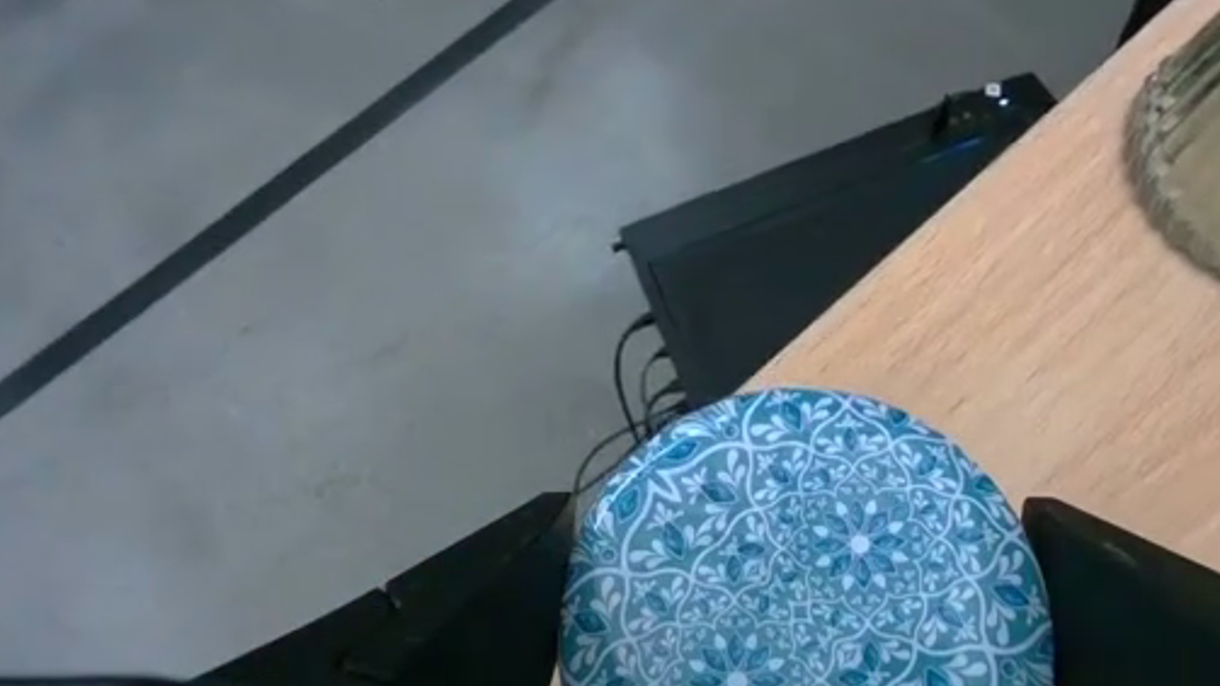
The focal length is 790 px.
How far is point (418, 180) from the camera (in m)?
1.428
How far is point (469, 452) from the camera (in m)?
1.216
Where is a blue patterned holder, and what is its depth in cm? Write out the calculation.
Pixel: (804, 655)
Edges: (566, 606), (1046, 606)
Size in pixels = 1046 - 566 = 480 px
Physical size ≈ 5.8 cm
Depth = focal length · physical size / size in pixels = 790 · 5.8 / 480 = 9.5 cm
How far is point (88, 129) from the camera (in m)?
1.566
